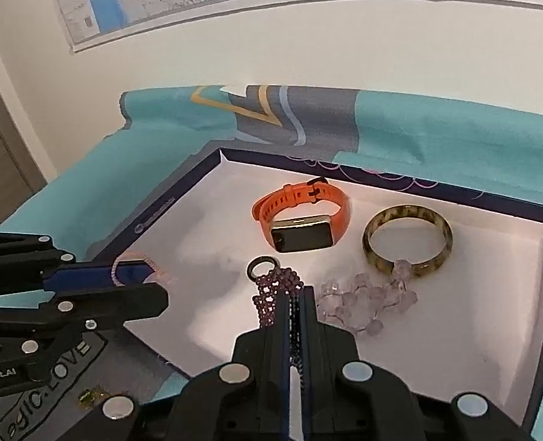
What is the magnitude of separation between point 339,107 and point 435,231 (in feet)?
0.553

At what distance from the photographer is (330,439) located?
0.215ft

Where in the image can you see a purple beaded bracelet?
[274, 294]

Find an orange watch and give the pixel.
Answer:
[304, 217]

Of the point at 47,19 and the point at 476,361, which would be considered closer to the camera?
the point at 476,361

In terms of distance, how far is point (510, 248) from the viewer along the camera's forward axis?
0.209 meters

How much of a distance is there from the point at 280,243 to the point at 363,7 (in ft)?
0.728

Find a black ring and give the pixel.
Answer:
[263,266]

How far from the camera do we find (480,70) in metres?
0.256

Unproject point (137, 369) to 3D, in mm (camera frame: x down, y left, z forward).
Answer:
(99, 89, 220)

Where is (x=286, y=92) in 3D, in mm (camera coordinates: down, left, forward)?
(-139, -16, 384)

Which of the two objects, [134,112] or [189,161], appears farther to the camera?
[134,112]

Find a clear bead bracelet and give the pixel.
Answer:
(364, 300)

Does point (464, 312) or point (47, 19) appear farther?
point (47, 19)

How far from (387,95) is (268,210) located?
160 millimetres

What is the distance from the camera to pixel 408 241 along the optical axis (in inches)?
9.47

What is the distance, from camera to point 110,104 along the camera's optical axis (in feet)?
2.234

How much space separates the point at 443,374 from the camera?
0.548 feet

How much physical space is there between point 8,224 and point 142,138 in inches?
9.27

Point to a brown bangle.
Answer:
(406, 242)

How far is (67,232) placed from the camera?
36.8 cm

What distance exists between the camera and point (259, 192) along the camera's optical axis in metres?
0.326
